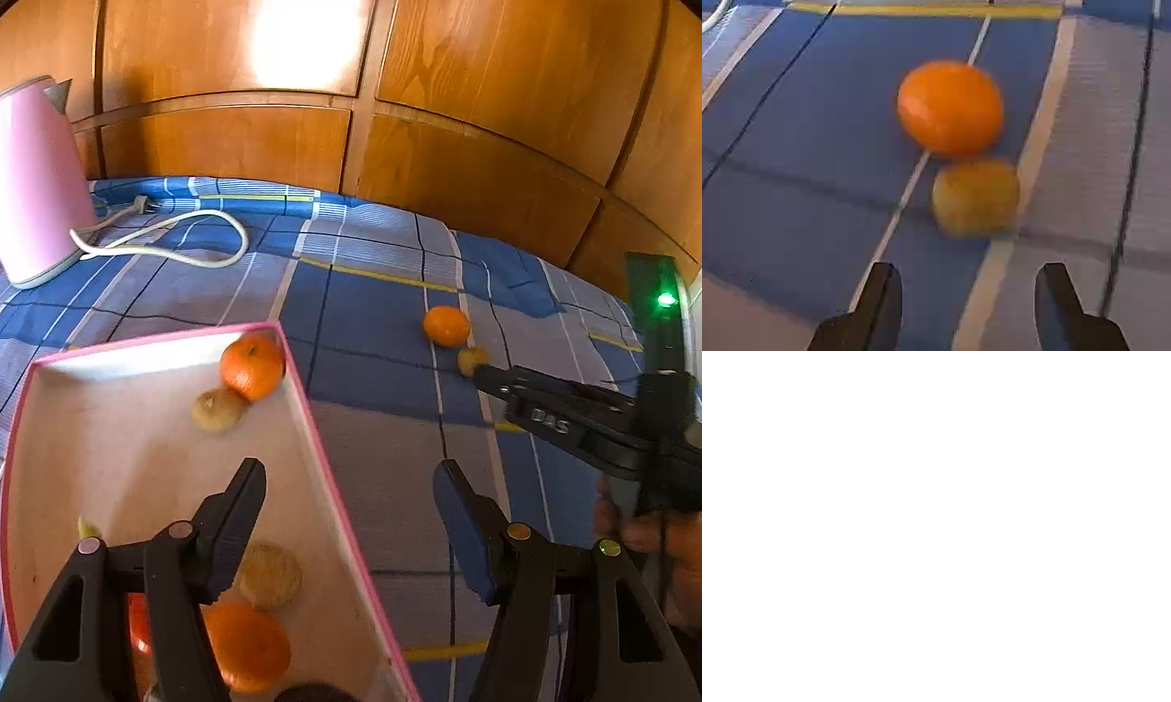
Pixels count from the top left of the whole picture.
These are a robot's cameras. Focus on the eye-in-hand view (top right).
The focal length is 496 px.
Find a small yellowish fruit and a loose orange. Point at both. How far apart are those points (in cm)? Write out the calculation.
Small yellowish fruit: pixel (975, 196), depth ~ 15.0 cm
Loose orange: pixel (949, 106), depth ~ 16.8 cm
Difference in the image plane ~ 3.0 cm
Depth difference = 16.8 - 15.0 = 1.8 cm
Total distance = sqrt(difference in the image plane**2 + depth difference**2) = sqrt(3.0**2 + 1.8**2) = 3.5 cm
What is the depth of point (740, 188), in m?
0.195
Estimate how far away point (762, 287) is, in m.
0.162
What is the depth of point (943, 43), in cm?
22.4
